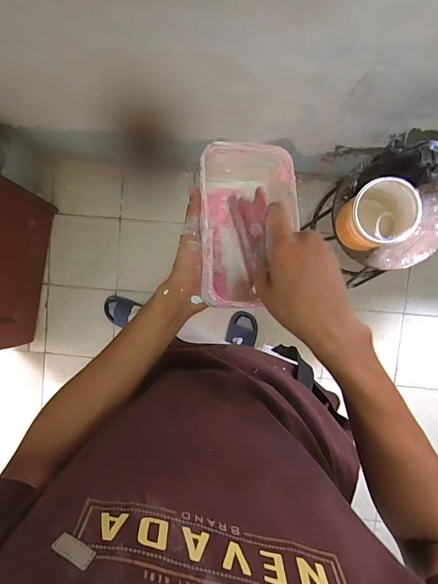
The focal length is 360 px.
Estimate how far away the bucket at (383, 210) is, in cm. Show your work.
Endpoints: (336, 214), (422, 214)
True size ~ 22.7 cm
Size in pixels = 422 - 336 = 86 px
Depth = focal length * true size / size in pixels = 360 * 22.7 / 86 = 95.0 cm
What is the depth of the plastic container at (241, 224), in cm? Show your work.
Endpoints: (243, 141), (246, 309)
True size ~ 20.8 cm
Size in pixels = sqrt((246 - 243)**2 + (309 - 141)**2) = 168 px
Depth = focal length * true size / size in pixels = 360 * 20.8 / 168 = 44.6 cm
